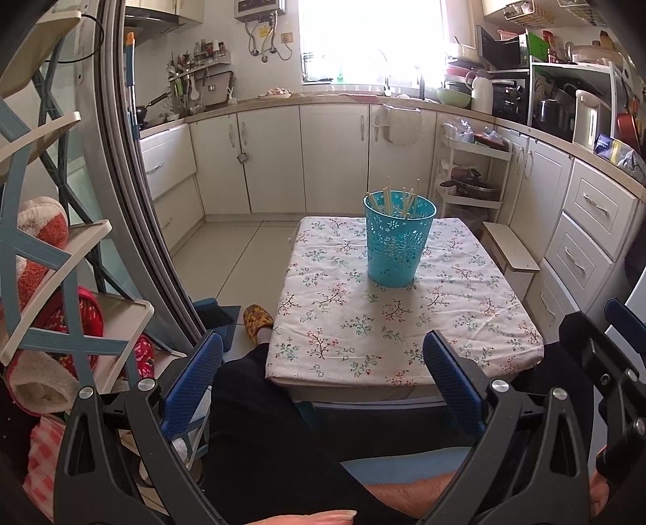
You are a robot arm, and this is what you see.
depth to the spot at (453, 383)	7.7 cm
the small table at (323, 355) distance from viewpoint	35.9 cm
the teal perforated cup at (398, 242) compared to the spot at (430, 87), nearer	the teal perforated cup at (398, 242)
depth reading for the spot at (173, 127)	109.4 cm
